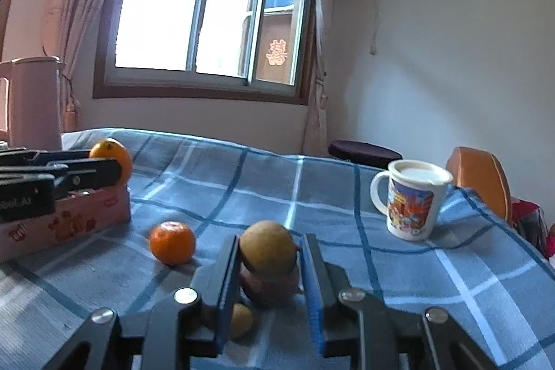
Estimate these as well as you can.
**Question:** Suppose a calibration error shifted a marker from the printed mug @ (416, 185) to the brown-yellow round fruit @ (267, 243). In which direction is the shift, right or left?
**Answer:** left

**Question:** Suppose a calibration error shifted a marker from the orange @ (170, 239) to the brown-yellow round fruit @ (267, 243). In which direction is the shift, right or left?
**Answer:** right

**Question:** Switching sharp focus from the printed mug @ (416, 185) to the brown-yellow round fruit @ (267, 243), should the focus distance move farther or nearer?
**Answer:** nearer

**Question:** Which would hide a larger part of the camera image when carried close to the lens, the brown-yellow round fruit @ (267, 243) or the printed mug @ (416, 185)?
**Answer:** the printed mug

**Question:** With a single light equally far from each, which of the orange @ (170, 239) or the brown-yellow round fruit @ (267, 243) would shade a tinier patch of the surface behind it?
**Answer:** the brown-yellow round fruit

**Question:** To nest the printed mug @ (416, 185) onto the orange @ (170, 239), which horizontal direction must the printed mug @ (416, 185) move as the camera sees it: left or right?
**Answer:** left

